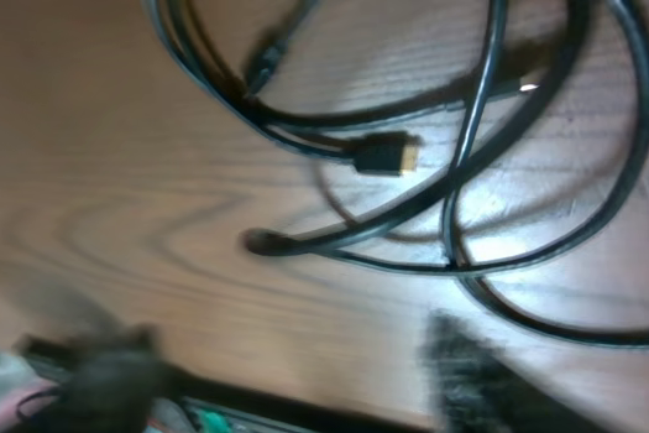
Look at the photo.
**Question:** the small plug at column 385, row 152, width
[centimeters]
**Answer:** 2.0 cm

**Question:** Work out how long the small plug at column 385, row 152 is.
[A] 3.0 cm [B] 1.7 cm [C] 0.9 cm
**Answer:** [A] 3.0 cm

